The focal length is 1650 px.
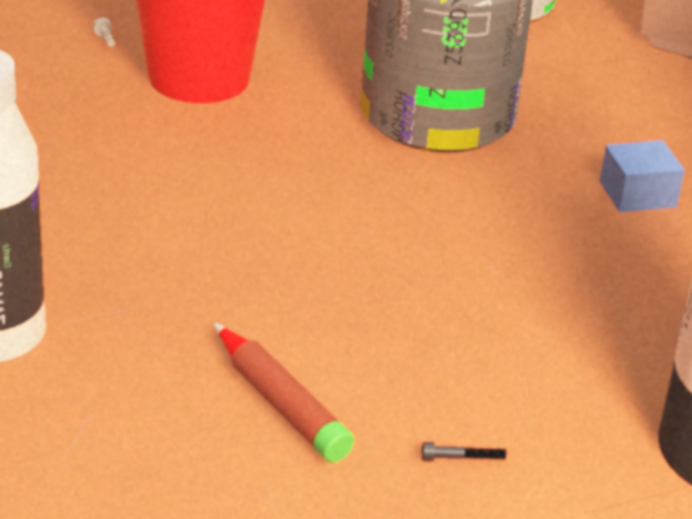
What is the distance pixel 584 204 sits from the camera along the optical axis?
30.78 inches

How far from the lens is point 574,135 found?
32.79 inches

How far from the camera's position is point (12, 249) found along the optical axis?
0.637m

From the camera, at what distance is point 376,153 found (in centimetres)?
80.7

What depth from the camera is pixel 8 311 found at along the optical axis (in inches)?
25.67

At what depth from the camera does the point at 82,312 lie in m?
0.693

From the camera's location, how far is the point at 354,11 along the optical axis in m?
0.926
